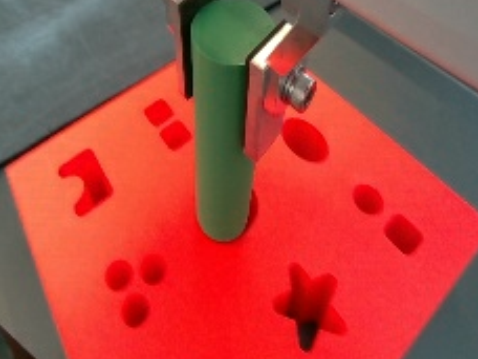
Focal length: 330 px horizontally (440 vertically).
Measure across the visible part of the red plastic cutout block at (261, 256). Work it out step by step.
Real size ≈ 25.4 cm
Edge pixels: (34, 256), (472, 256)
Apparent size = 472 - 34 = 438 px
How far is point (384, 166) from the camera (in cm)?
21.7
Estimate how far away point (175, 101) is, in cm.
25.8
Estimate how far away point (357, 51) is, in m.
0.36
